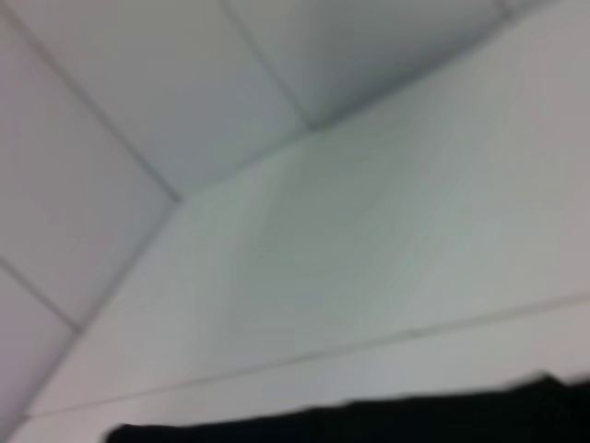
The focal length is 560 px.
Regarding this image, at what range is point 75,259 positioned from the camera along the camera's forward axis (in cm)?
105.0

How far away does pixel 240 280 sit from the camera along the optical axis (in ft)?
2.431

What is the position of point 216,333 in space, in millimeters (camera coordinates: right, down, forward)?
(-101, 133, 673)

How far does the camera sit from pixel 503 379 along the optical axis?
14.86 inches

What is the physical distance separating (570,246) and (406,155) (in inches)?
12.05

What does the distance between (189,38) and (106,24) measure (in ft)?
0.513

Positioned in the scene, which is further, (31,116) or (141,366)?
(31,116)

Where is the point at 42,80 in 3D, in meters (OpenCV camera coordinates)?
(-0.499, -0.277, 1.095)

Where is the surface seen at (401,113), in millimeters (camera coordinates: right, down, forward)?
(148, -160, 818)

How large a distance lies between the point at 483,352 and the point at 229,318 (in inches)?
13.83

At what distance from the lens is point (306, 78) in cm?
98.9

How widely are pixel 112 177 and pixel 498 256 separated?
0.888m

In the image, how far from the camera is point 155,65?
104.5 centimetres

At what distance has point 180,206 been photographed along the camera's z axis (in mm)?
1163

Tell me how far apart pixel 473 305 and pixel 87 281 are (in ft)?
2.677

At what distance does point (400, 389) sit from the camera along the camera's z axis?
0.429 meters

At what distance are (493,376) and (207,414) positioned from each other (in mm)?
297

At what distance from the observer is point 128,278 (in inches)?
40.68

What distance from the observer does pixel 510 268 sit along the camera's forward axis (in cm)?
45.4

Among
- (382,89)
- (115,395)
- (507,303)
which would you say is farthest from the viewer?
(382,89)

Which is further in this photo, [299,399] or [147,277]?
[147,277]

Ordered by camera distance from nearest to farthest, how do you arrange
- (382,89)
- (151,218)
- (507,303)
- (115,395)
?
(507,303)
(115,395)
(382,89)
(151,218)
